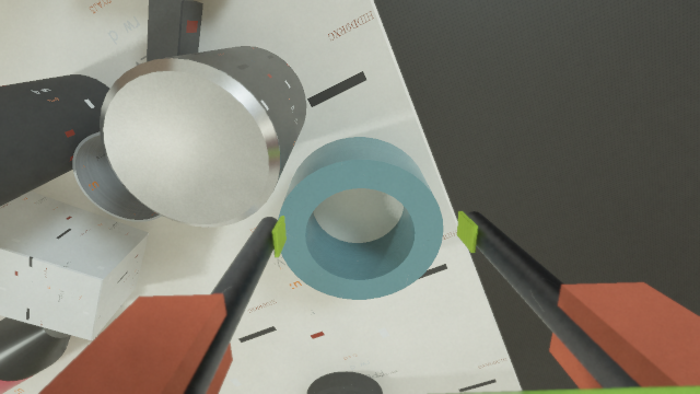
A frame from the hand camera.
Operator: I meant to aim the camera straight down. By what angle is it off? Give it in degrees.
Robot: 27
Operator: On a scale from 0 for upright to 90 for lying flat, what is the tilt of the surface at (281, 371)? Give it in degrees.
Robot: 90
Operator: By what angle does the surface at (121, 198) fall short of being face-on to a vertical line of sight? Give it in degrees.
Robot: 87
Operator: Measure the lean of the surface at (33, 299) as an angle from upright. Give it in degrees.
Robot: 90
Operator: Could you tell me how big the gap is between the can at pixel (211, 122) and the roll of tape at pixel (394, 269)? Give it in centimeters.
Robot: 1.6
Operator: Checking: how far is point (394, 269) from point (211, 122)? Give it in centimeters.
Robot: 16.4
